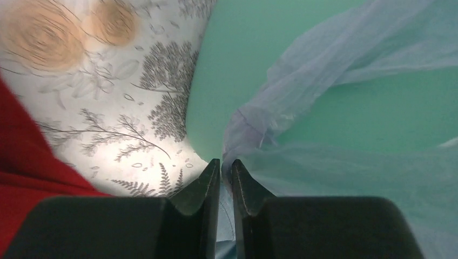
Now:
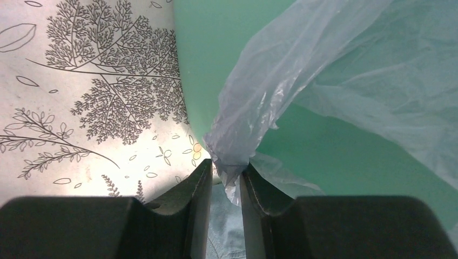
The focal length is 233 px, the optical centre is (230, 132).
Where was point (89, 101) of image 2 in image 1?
[159, 111]
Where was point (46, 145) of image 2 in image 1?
[132, 140]
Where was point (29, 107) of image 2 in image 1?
[127, 113]
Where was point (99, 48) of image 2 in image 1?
[169, 74]
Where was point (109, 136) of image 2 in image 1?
[167, 135]
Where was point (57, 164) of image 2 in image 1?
[136, 153]
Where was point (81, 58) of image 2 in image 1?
[159, 81]
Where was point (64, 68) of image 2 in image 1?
[149, 88]
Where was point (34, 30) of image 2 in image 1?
[138, 65]
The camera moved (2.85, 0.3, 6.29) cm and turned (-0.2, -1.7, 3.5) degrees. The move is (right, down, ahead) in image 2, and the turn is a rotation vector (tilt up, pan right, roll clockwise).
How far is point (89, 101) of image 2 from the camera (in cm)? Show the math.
Same point in image 1: (159, 111)
Lens distortion: small
With the camera's turn undone = (159, 111) rotated by (0.2, 1.7, -3.5) degrees = (165, 114)
Disparity in x = 165 - 89 = 76 px
Pixels from centre = 165 - 230 = -65 px
Depth = (focal length * move right - pixels from centre * move ahead) / disparity = (233 * 2.85 - (-65) * 6.29) / 76 = (664.05 - (-408.85)) / 76 = 1072.9 / 76 = 14.1 cm
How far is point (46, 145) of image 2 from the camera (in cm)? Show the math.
Same point in image 1: (132, 140)
Lens distortion: small
With the camera's turn undone = (132, 140) rotated by (0.2, 1.7, -3.5) degrees = (141, 145)
Disparity in x = 141 - 46 = 95 px
Pixels from centre = 141 - 230 = -89 px
Depth = (focal length * move right - pixels from centre * move ahead) / disparity = (233 * 2.85 - (-89) * 6.29) / 95 = (664.05 - (-559.81)) / 95 = 1223.86 / 95 = 12.9 cm
